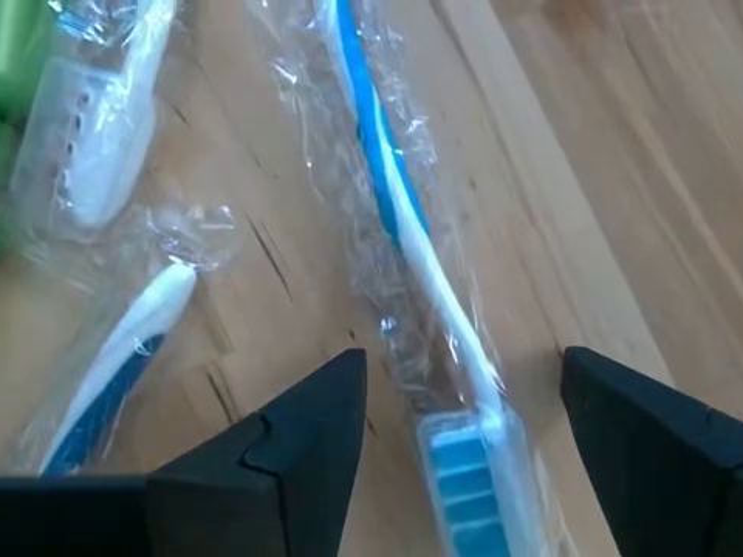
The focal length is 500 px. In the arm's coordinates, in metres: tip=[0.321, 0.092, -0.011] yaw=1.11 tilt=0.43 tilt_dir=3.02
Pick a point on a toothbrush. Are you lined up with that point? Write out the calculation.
Toothbrush: at (129, 348)
Where the gripper would land: (474, 362)
Offset right in the image ≈ -0.072 m
Offset up in the image ≈ 0.002 m
Image right, in the arm's axes = (cos(yaw), sin(yaw)) = (cos(1.11), sin(1.11)) = (0.445, 0.896)
Image up, in the arm's axes = (-sin(yaw), cos(yaw)) = (-0.896, 0.445)
Move = offset right * image right + offset up * image up = -0.072 * (0.445, 0.896) + 0.002 * (-0.896, 0.445) = (-0.034, -0.064) m
Target = tip + move = (0.321, 0.092) + (-0.034, -0.064) = (0.287, 0.028) m
Distance to move = sqrt((-0.034)^2 + (-0.064)^2) = 0.072 m
Lined up (within 0.02 m)? 0.072 >= 0.02, so no
